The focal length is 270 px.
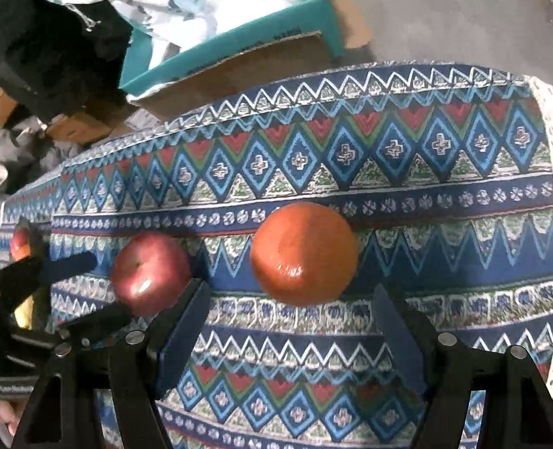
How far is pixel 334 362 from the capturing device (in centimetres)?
18.1

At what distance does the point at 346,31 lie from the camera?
0.362m

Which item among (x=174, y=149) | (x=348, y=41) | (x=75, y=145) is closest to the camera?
(x=174, y=149)

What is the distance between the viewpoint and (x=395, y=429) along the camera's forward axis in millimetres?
149

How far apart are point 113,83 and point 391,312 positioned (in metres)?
0.798

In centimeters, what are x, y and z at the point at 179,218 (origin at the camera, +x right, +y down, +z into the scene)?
(-9.2, -0.5, 24.6)

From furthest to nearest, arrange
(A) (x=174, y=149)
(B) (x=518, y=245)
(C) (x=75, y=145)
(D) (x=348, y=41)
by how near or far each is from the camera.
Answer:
(C) (x=75, y=145) > (D) (x=348, y=41) > (A) (x=174, y=149) > (B) (x=518, y=245)

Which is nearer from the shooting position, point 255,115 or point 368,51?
point 255,115

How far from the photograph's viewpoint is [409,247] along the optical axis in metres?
0.174

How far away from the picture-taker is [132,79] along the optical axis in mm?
367

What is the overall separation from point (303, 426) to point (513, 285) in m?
0.193

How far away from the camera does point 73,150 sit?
0.858m

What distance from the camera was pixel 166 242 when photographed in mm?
198

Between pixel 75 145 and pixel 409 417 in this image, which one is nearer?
pixel 409 417

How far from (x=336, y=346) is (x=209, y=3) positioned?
1.507 ft

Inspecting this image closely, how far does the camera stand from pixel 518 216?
133 millimetres

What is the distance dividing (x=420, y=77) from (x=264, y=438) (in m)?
0.323

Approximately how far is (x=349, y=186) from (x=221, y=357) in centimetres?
17.9

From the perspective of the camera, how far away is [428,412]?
4.4 cm

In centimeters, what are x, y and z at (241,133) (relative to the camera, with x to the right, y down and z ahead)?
(-3.0, -7.6, 21.7)

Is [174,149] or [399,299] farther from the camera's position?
[174,149]

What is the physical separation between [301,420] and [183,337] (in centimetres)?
16.2

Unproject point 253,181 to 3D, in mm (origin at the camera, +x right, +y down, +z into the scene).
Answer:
(-19, -35, 221)
